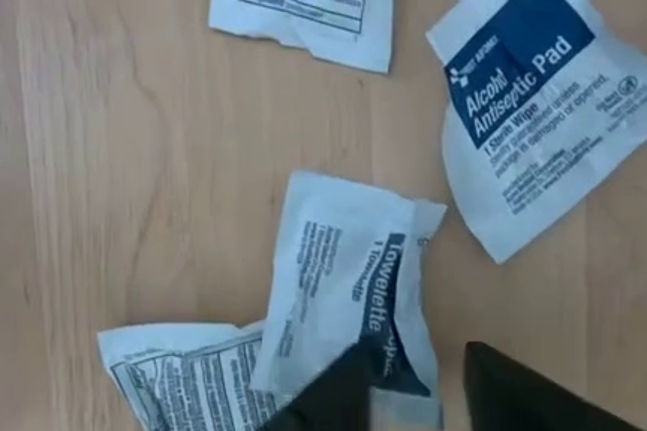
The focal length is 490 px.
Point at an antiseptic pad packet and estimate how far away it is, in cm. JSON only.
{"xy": [542, 111], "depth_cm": 10.0}
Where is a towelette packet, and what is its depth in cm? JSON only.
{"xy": [351, 292], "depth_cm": 11.2}
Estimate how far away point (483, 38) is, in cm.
10.1
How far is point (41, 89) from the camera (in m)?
0.127
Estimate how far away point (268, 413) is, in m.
0.116
